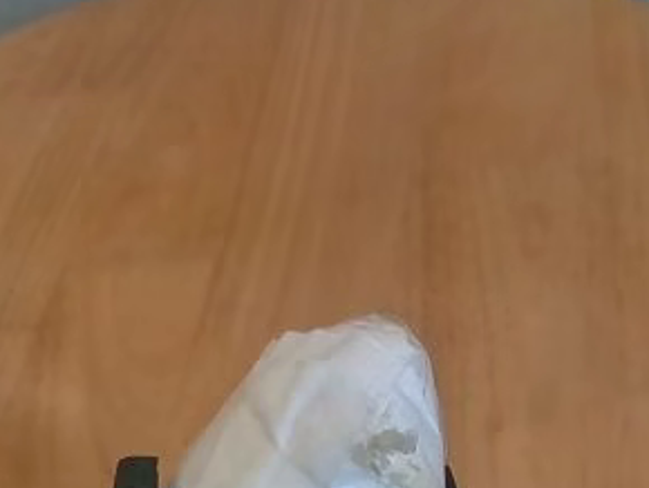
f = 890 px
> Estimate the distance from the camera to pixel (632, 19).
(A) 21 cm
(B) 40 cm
(B)
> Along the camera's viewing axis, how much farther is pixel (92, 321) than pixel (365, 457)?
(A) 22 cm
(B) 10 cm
(A)
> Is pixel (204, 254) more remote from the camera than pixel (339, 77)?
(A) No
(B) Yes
(A)
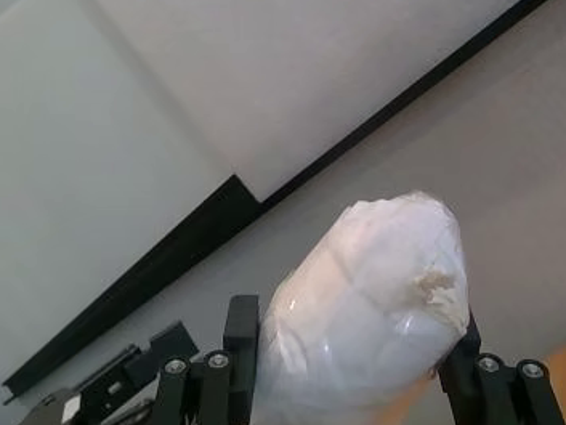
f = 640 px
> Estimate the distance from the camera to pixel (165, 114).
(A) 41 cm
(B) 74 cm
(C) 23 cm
(B)
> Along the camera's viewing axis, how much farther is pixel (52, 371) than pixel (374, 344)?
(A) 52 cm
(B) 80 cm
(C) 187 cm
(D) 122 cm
(D)
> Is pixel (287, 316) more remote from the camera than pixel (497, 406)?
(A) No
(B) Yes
(B)
